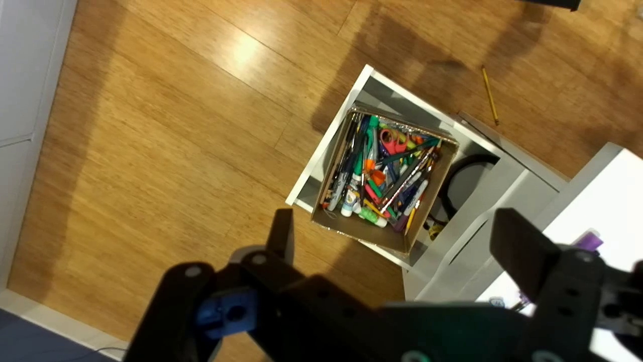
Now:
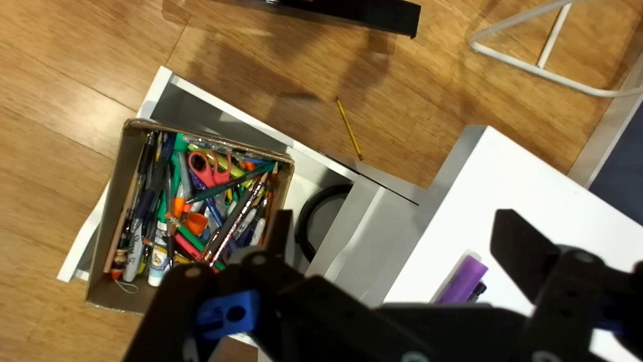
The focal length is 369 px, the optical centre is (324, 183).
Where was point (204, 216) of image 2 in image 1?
[383, 173]
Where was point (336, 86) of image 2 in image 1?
[483, 54]
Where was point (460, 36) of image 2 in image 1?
[629, 3]
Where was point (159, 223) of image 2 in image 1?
[354, 175]
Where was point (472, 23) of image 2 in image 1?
out of view
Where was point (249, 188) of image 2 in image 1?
[418, 156]
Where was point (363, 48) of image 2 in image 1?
[517, 17]
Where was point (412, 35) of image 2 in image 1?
[572, 8]
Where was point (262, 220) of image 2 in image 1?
[425, 181]
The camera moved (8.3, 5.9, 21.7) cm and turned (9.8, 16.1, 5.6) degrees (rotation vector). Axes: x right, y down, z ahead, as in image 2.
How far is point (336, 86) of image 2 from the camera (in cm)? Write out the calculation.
In image 1: (483, 54)
Lens distortion: small
With the camera's turn undone = (483, 54) rotated by (-9.8, -16.1, -5.6) degrees = (358, 120)
Parallax in y = 120 - 86 = 34 px
Pixels from centre = 120 - 183 = -63 px
Depth = (focal length × move down - pixels from centre × move ahead) / parallax = (369 × 5.9 - (-63) × 21.7) / 34 = (2177.1 - (-1367.1)) / 34 = 3544.2 / 34 = 104.2 cm
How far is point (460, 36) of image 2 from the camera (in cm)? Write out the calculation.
In image 1: (629, 3)
Lens distortion: small
With the camera's turn undone = (629, 3) rotated by (-9.8, -16.1, -5.6) degrees = (461, 78)
Parallax in y = 78 - 36 = 42 px
Pixels from centre = 78 - 183 = -105 px
Depth = (focal length × move down - pixels from centre × move ahead) / parallax = (369 × 5.9 - (-105) × 21.7) / 42 = (2177.1 - (-2278.5)) / 42 = 4455.6 / 42 = 106.1 cm
